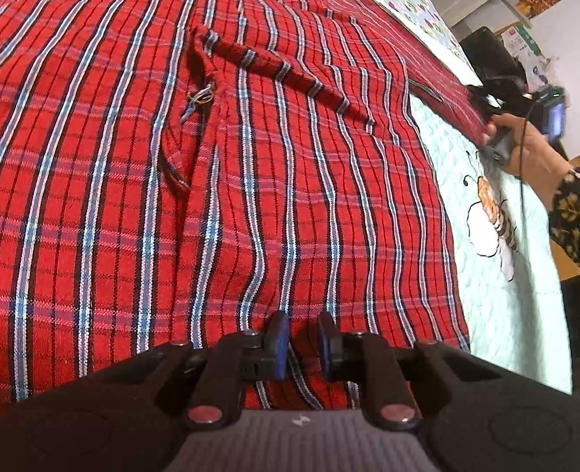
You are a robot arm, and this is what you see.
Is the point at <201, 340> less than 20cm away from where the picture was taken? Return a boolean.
True
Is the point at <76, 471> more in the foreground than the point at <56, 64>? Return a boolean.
True
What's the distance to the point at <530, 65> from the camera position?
119.1cm
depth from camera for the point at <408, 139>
23.3cm
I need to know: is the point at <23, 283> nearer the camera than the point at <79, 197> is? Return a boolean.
True
